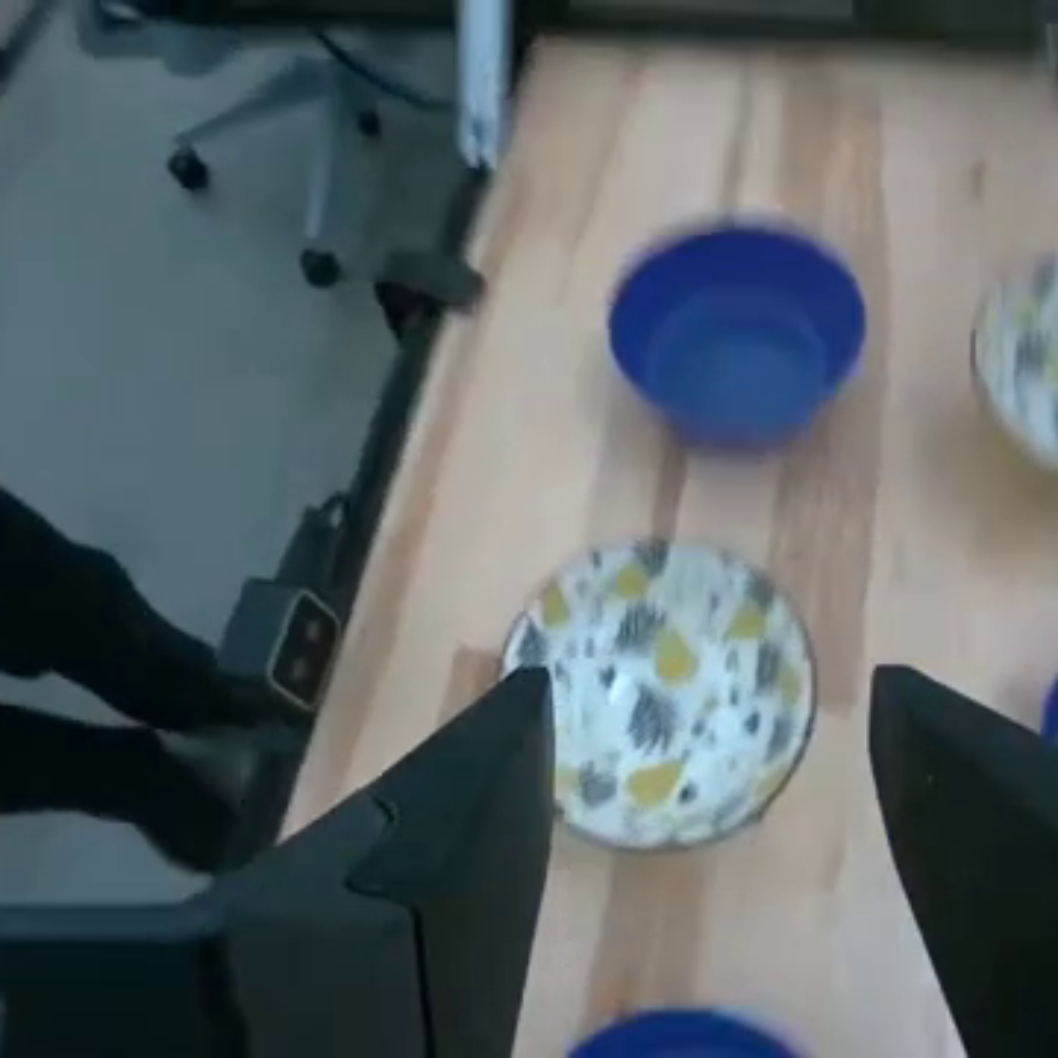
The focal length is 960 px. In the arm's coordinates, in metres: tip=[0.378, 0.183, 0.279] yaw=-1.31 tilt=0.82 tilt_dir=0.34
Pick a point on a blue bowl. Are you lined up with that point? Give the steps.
Blue bowl: at (739, 307)
Spot straight below the gripper: (710, 911)
Error right in the image ≈ 0.025 m
Error up in the image ≈ 0.286 m
Image right, in the arm's axes = (cos(yaw), sin(yaw)) = (cos(-1.31), sin(-1.31)) = (0.258, -0.966)
Image up, in the arm's axes = (-sin(yaw), cos(yaw)) = (0.966, 0.258)
Move = error right · image right + error up · image up = 0.025 · (0.258, -0.966) + 0.286 · (0.966, 0.258) = (0.283, 0.050) m
Goal = tip + move = (0.378, 0.183) + (0.283, 0.050) = (0.661, 0.233) m
Distance to move = √(0.283² + 0.050²) = 0.287 m
Lined up (within 0.02 m)? 0.287 ≥ 0.02, so no
